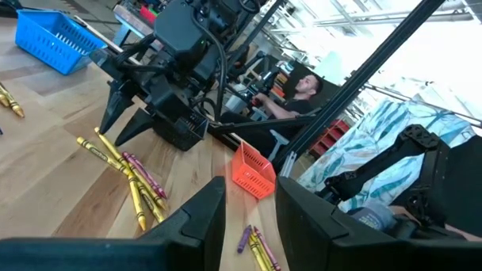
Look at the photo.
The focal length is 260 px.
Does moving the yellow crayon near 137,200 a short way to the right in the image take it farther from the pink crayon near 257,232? No.
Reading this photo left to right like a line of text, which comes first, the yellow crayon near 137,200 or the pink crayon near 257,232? The yellow crayon.
